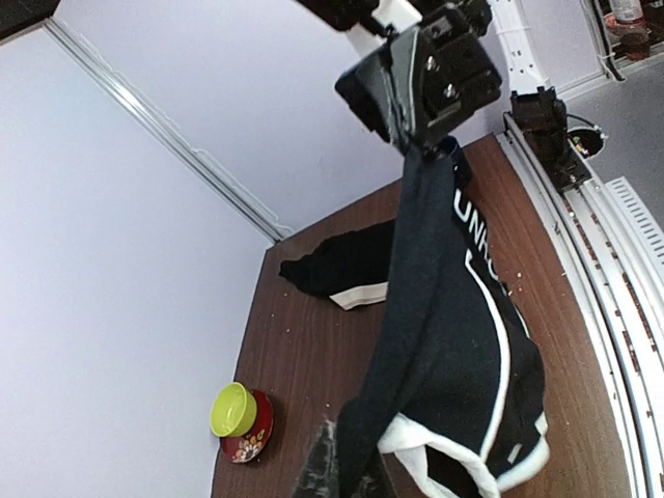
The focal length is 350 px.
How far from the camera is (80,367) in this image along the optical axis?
48.4 centimetres

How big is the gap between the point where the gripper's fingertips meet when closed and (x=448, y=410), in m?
0.042

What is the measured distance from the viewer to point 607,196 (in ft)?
1.417

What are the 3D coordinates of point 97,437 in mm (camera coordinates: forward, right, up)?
(454, -428, -311)

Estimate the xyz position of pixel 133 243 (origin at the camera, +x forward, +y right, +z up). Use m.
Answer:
(0.668, -0.453, 0.036)

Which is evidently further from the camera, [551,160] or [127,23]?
[127,23]

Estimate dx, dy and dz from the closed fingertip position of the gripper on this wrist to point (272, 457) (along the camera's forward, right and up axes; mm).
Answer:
(451, -123, -297)

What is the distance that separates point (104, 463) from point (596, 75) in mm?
1269

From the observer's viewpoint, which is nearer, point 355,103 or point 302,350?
point 355,103

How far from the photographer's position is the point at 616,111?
496 millimetres

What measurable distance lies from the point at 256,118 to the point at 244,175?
18.6 centimetres

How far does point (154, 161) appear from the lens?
2.575 feet

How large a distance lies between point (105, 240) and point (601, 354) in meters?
0.867

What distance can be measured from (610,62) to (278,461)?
105.2 centimetres

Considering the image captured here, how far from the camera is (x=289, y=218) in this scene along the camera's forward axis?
102.7 centimetres

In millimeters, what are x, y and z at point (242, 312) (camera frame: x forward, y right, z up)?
(858, -252, -135)

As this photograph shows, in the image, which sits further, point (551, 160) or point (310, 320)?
point (310, 320)

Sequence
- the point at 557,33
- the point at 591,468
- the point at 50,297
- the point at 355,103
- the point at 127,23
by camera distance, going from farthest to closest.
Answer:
the point at 127,23 → the point at 557,33 → the point at 50,297 → the point at 591,468 → the point at 355,103

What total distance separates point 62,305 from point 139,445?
0.295 m

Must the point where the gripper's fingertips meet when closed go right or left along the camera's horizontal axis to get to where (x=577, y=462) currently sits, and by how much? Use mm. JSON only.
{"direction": "right", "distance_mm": 258}

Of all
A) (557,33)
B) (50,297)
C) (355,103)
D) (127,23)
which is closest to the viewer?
(355,103)

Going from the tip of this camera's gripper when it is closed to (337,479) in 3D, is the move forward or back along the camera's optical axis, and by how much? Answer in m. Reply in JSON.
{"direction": "back", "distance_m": 0.027}

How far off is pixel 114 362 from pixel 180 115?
0.620m

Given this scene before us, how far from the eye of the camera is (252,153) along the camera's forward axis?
0.868m

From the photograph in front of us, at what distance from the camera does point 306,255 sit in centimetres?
83.7

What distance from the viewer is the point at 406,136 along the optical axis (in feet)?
0.511

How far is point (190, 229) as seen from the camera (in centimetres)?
81.5
